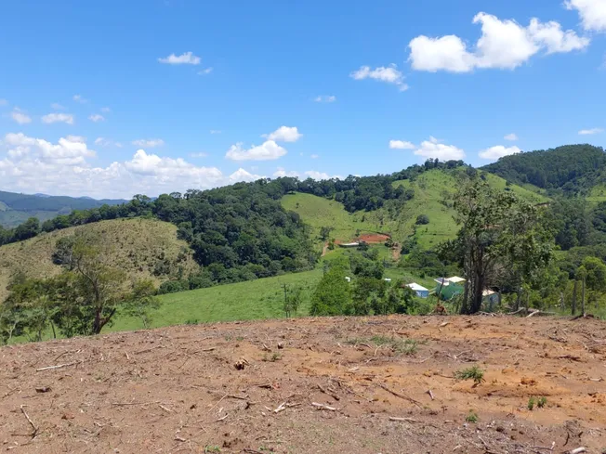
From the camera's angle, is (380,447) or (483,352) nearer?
(380,447)

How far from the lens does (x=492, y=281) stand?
19.4 meters

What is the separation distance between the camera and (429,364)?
29.3 ft

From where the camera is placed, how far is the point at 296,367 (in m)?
8.62

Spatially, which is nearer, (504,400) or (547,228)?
(504,400)

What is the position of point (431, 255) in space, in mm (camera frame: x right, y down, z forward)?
(18123, 4095, 63431)

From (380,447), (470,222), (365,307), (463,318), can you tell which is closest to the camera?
(380,447)

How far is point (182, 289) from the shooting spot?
6621 cm

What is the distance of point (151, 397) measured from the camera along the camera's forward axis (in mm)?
7194

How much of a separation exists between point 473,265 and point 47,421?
16143mm

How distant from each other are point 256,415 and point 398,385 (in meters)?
2.64

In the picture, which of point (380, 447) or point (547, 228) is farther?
point (547, 228)

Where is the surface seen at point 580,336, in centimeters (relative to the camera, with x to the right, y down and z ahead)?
(658, 261, 1076)

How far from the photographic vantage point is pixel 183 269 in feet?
248

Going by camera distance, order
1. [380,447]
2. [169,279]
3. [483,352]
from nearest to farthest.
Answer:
1. [380,447]
2. [483,352]
3. [169,279]

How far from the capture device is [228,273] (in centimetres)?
7355

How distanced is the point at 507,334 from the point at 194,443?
844 cm

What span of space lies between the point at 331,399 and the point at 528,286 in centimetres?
1657

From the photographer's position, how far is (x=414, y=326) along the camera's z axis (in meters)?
12.3

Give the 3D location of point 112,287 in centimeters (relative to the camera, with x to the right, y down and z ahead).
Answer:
(-986, 314, 2283)

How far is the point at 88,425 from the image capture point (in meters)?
6.30

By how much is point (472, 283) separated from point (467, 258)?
1.07 meters

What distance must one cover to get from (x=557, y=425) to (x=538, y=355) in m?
3.30
